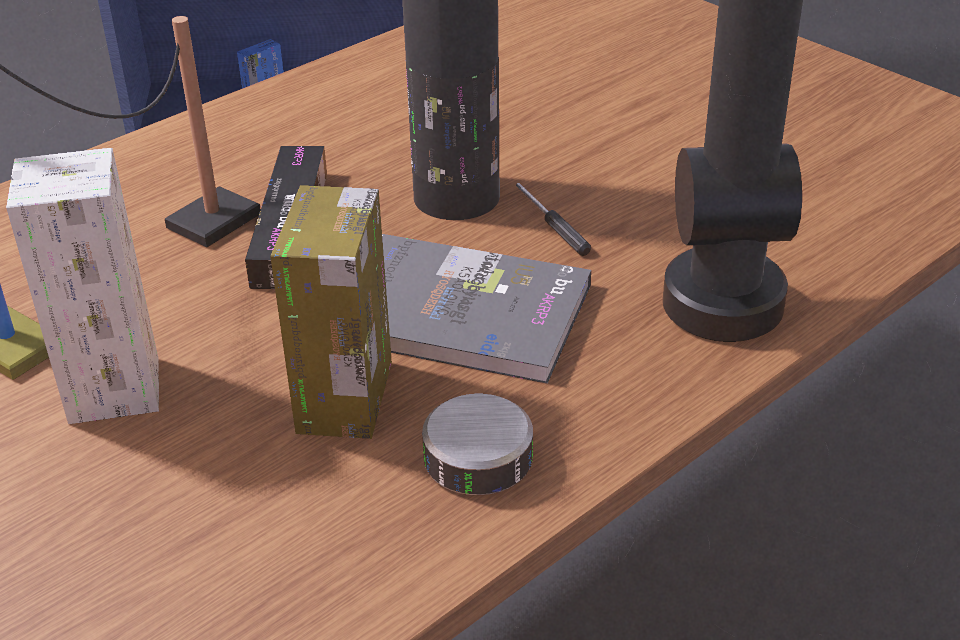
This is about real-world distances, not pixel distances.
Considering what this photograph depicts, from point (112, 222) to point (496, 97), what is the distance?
0.426m

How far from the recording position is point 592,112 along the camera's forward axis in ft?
4.740

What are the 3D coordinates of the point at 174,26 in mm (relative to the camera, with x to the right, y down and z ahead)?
(-272, -262, 1145)

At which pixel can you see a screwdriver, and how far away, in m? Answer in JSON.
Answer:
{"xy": [560, 226], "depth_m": 1.238}

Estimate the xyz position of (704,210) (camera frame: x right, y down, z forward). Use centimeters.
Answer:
(18.2, -8.9, 104.3)

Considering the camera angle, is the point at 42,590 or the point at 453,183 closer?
the point at 42,590

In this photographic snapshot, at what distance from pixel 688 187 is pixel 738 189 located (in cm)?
4.2

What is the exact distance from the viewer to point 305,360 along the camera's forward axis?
0.981 meters

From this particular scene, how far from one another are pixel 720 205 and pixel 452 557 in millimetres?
360

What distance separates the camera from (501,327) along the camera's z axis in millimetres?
1106

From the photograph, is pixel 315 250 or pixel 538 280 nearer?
pixel 315 250

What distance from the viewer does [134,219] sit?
1285 mm

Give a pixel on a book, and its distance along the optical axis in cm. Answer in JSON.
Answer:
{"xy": [480, 307], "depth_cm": 113.0}

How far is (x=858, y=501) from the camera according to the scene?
1982 mm

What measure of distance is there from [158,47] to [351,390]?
1556 millimetres

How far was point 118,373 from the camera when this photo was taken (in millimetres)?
1023

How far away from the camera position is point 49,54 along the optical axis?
3.267 m

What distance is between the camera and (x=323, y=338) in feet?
3.167
